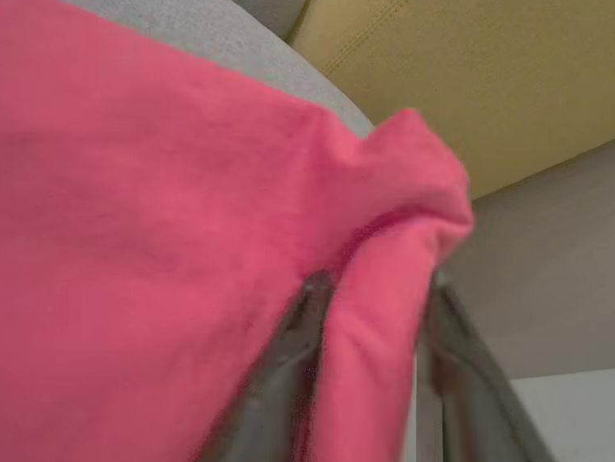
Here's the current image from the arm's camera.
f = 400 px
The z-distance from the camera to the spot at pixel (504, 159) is 437 mm.
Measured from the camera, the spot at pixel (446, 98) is 381 mm away.
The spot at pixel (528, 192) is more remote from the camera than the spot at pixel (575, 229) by 63 mm.
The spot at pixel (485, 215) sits 523 mm from the camera.
